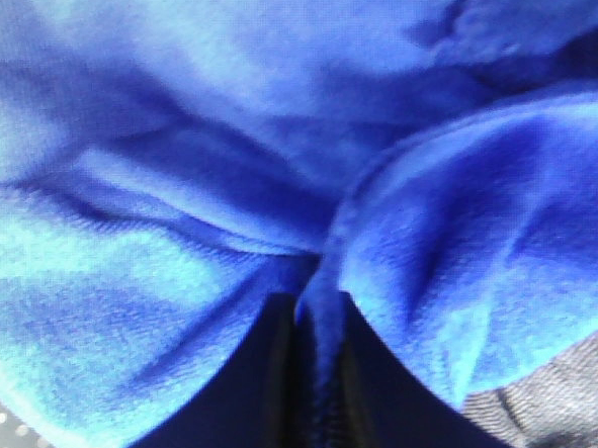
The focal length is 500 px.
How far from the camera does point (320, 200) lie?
13.7cm

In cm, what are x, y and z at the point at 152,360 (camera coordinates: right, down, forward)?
(-4.2, 3.9, 14.8)

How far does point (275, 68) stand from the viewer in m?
0.114

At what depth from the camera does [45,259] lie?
0.141 metres

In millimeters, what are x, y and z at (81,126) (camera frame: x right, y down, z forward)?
(-60, -27, 138)

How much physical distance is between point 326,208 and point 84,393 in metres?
0.086

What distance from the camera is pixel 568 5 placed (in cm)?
9.3

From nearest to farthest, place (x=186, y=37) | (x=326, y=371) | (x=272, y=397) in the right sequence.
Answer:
(x=272, y=397) < (x=326, y=371) < (x=186, y=37)

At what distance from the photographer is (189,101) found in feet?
0.438

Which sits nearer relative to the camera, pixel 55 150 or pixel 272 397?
pixel 272 397

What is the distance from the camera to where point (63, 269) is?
0.143 m

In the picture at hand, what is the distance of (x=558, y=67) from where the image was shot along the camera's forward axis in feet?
0.332

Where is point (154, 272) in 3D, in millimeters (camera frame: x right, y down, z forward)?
(-42, 14, 146)

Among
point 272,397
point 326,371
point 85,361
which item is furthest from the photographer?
point 85,361

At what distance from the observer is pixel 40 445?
21.3 cm

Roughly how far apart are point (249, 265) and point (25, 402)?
0.072m

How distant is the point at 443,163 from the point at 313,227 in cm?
4.0

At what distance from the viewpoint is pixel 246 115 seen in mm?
129

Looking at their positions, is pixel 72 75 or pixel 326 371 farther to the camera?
pixel 72 75

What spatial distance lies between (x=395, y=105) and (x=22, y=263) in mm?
108

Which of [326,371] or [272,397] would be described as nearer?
[272,397]

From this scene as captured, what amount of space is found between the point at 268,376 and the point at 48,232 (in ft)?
0.284

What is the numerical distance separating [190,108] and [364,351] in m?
0.081
